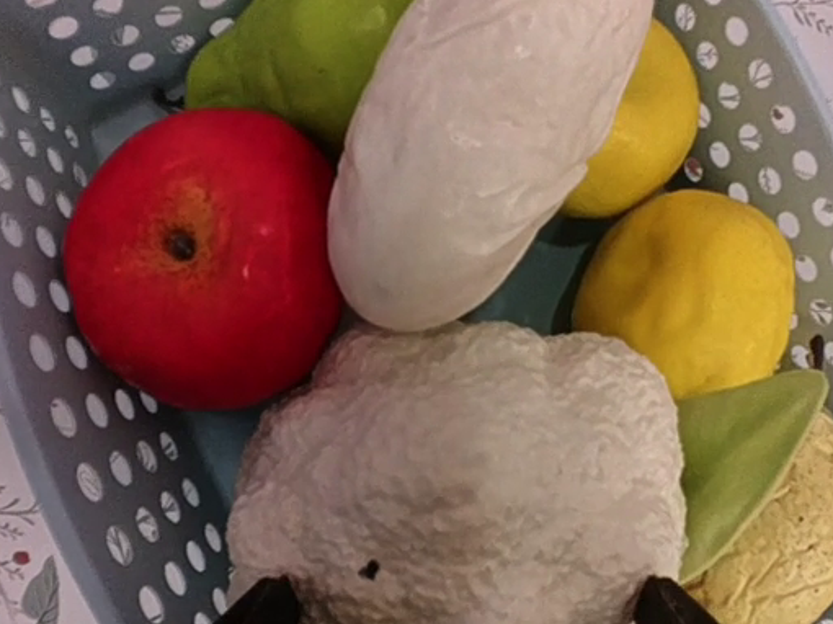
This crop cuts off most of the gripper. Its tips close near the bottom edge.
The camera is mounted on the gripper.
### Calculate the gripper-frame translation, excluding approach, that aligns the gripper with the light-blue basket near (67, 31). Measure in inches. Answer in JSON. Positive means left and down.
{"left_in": 4.5, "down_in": -4.5}

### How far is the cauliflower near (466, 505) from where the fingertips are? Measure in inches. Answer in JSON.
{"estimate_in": 0.9}

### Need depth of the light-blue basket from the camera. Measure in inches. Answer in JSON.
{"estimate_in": 4.6}

